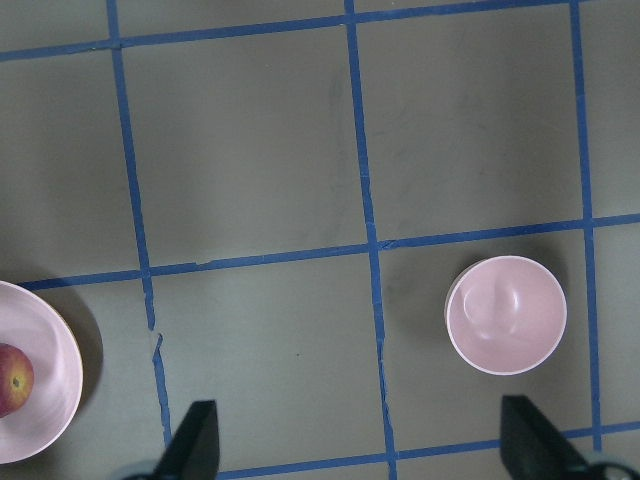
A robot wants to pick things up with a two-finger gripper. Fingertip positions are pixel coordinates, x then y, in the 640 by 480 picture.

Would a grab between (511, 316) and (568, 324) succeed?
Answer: Yes

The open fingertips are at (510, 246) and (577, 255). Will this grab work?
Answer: No

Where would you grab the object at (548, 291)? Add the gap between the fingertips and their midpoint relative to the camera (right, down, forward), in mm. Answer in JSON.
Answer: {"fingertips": [[506, 315], [570, 305]], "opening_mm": 70, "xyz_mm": [228, 72, 487]}

